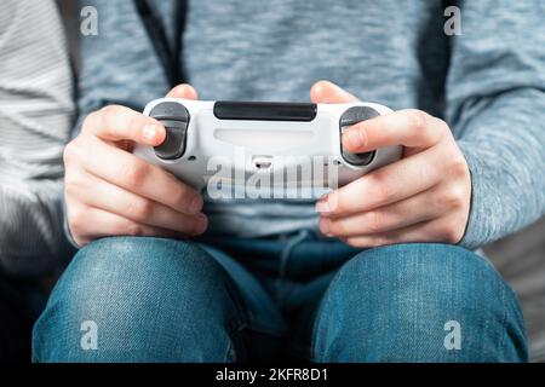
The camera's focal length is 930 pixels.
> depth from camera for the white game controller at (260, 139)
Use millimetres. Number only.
556
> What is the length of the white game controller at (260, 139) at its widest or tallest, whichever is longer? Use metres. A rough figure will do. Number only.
0.16
